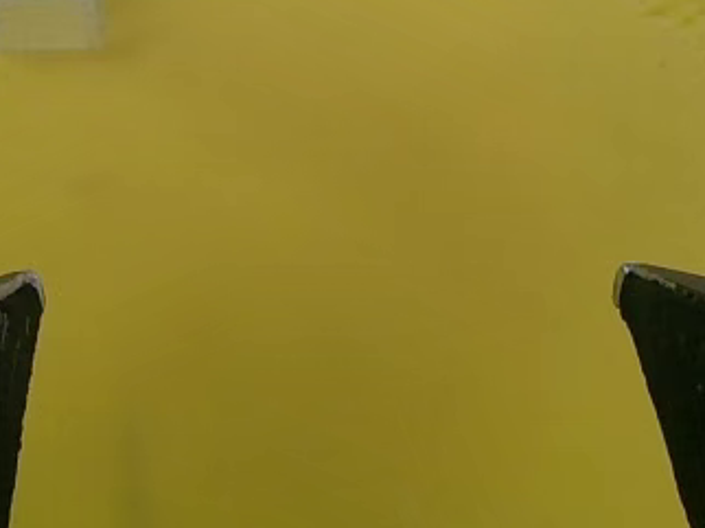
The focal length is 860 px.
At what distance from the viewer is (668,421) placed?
99 millimetres

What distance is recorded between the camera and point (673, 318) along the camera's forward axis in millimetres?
97

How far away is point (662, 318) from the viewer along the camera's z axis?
100 mm

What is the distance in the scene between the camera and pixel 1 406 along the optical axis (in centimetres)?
8.6

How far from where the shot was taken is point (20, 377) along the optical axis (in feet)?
0.306
